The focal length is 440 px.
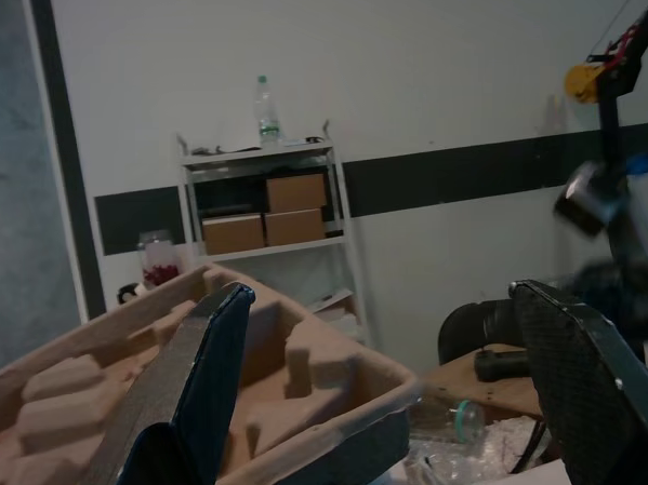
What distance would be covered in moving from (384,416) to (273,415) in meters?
0.06

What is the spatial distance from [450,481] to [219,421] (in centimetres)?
30.0

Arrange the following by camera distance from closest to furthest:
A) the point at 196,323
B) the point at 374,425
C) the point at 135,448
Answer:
the point at 135,448 < the point at 196,323 < the point at 374,425

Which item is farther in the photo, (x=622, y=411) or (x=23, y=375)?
(x=23, y=375)

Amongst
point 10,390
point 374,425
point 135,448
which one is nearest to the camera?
point 135,448

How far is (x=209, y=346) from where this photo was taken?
79mm

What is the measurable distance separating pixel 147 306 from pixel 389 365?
0.744ft

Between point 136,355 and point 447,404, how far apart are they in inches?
10.76

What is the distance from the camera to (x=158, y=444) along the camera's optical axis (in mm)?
64

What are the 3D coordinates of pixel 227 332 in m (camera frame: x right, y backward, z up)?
(-0.019, -0.088, -0.018)

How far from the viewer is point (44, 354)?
340 millimetres

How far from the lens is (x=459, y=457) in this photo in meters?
0.34

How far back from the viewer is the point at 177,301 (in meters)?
0.39

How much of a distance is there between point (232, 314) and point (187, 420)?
0.03m

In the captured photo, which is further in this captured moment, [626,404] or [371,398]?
[371,398]

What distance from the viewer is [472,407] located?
0.39m

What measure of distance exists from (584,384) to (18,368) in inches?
14.95

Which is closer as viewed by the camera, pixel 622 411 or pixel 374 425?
pixel 622 411

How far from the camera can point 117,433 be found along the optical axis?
0.215 ft

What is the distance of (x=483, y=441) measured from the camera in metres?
0.35

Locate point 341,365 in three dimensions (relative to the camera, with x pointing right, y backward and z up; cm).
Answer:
(1.0, -25.3, -7.1)

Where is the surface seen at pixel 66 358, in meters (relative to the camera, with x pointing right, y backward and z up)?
(-0.198, -0.343, -0.089)

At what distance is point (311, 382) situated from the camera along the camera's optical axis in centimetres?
26.6
